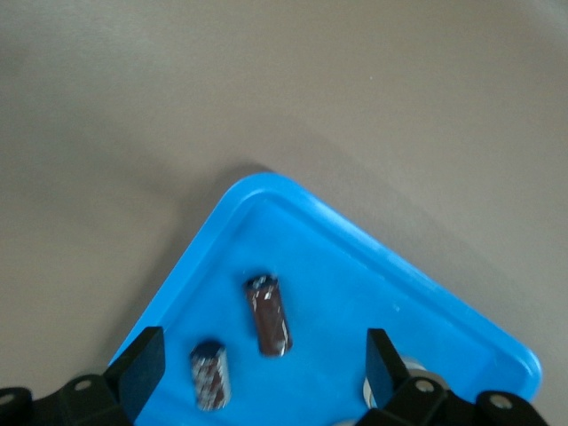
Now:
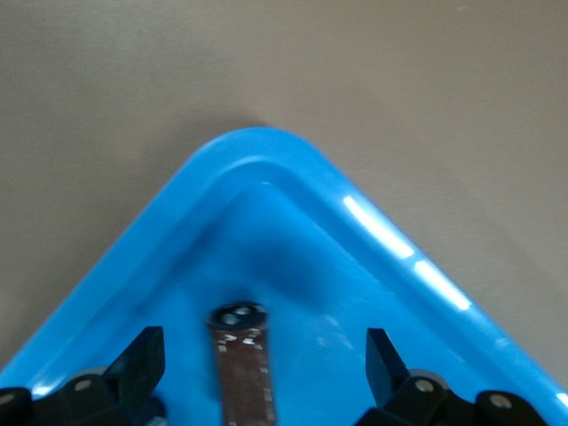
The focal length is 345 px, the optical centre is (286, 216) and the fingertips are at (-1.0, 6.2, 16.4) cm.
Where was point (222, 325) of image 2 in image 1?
[252, 288]
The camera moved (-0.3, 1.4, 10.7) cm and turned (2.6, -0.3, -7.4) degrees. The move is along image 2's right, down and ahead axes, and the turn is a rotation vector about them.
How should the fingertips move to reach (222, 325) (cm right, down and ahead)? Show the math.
Match in image 1: (252, 288)
Lens distortion: small
Corrected for the turn = (252, 288) rotated by (-2.6, 0.3, 7.4) degrees = (243, 299)
Parallax in y = 299 - 325 = -26 px
Pixels from centre = 299 - 216 = 83 px
Depth = (focal length · move down - pixels from centre · move ahead) / parallax = (345 · 1.4 - 83 · 10.7) / (-26) = (483 - 888.1) / (-26) = -405.1 / (-26) = 15.6 cm
Right of the camera = (x - centre x) · depth / focal length = (222 - 286) · 15.6 / 345 = -2.9 cm
Down from the camera = (y - centre y) · depth / focal length = (325 - 216) · 15.6 / 345 = 4.9 cm
From the fingertips = (right, down, depth) - fingertips = (-2.9, 4.9, 15.6) - (-1.0, 6.2, 16.4) = (-1.9, -1.3, -0.8) cm
If I closed now, would that point be between the fingertips? maybe
